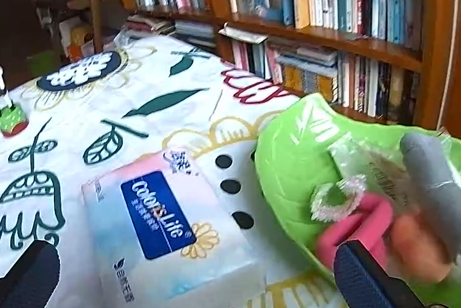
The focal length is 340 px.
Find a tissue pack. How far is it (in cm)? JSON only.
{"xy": [176, 261], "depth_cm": 17.7}
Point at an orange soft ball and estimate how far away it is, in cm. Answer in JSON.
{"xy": [421, 252], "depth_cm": 15.6}
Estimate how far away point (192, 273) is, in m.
0.171
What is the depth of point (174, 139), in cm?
35.3
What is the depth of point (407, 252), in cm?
16.7
